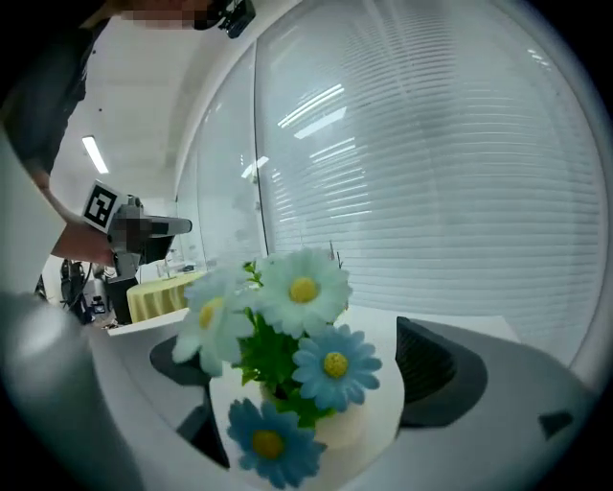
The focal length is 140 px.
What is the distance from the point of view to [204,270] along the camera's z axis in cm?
128.1

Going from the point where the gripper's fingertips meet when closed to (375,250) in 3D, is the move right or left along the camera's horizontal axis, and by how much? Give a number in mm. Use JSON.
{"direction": "right", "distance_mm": 163}

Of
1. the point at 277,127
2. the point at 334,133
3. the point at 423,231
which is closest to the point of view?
the point at 423,231

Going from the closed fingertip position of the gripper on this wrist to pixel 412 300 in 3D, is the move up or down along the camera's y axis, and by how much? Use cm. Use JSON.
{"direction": "down", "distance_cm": 7.2}

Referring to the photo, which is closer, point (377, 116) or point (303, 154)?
point (377, 116)

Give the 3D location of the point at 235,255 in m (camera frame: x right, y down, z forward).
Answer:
(-0.402, 0.060, 0.753)

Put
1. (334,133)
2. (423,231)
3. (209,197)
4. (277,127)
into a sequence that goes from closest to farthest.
(423,231), (334,133), (277,127), (209,197)

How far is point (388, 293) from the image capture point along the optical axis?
0.305m

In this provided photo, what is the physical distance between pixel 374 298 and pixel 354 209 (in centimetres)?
22.4

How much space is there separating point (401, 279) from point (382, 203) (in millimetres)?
172

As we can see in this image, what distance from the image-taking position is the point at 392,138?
0.243 meters

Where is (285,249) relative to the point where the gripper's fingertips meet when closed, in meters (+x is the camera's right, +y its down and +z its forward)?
(-0.068, -0.036, 0.388)

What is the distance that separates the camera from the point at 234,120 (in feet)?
2.002

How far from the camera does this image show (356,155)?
0.984 ft

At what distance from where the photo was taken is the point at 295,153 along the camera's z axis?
1.334 feet

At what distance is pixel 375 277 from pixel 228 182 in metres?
0.815

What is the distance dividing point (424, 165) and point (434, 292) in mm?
259

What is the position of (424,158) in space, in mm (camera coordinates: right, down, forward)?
(232, -171, 215)

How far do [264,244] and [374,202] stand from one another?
1.380ft

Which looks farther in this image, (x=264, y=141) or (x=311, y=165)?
(x=264, y=141)

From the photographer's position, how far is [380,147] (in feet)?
0.863

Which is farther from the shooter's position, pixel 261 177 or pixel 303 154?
pixel 261 177

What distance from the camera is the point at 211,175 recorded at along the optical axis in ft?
2.793

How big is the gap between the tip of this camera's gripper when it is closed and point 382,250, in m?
0.266

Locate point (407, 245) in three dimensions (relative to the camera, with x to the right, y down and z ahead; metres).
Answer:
(0.209, 0.002, 0.268)

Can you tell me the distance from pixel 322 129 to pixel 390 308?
1.639ft

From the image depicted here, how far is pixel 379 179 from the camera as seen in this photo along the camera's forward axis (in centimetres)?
28.1
